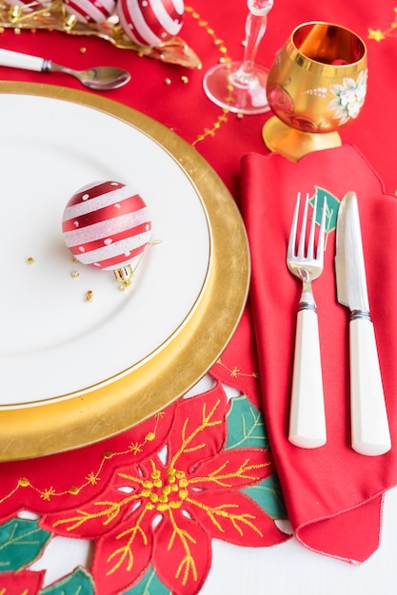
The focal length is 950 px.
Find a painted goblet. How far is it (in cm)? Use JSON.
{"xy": [314, 88], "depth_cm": 73.1}
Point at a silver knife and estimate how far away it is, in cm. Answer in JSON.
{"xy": [360, 336], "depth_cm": 65.3}
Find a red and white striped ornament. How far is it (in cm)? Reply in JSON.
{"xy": [107, 225], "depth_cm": 61.7}
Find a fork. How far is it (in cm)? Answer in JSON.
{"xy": [307, 333], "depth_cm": 65.0}
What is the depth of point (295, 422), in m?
0.611
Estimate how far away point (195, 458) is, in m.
0.611
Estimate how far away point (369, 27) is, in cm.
95.1
